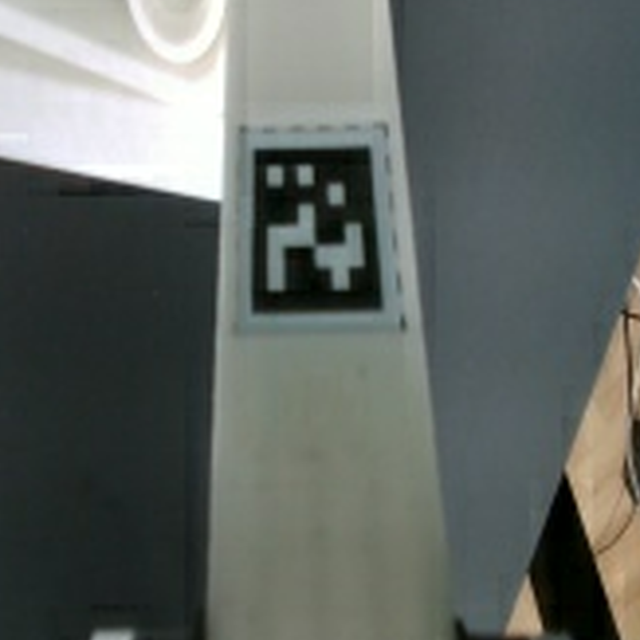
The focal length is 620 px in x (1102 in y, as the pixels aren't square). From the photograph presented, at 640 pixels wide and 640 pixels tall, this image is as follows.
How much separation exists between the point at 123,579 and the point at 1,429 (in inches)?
3.35

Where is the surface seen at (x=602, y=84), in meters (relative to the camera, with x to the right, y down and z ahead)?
(0.120, -0.056, 0.274)

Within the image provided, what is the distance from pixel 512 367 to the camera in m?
0.327

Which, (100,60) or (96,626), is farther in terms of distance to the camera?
(96,626)

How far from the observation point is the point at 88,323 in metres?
0.280

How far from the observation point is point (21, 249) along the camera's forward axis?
0.857 ft

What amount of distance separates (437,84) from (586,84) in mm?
65

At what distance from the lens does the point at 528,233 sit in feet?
0.975

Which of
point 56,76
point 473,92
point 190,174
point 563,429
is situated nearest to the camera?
point 56,76

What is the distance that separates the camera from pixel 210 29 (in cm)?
20.9

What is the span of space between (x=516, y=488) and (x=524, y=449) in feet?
0.059

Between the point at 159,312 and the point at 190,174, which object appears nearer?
the point at 190,174

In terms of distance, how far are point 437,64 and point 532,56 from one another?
1.56 inches

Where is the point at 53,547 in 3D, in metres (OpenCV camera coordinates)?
(-0.145, 0.070, 0.329)

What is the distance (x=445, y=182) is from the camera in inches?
11.03

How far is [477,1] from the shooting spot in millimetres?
252

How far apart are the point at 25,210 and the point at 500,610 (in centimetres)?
31.1

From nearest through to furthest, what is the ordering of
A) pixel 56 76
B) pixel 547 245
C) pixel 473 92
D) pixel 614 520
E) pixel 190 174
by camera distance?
1. pixel 56 76
2. pixel 190 174
3. pixel 473 92
4. pixel 547 245
5. pixel 614 520

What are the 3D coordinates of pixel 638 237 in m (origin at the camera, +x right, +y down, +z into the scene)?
(0.152, -0.022, 0.308)

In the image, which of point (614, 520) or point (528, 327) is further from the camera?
point (614, 520)

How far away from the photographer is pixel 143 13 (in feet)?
0.669

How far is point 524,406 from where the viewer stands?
0.339m

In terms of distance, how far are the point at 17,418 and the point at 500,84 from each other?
238 millimetres
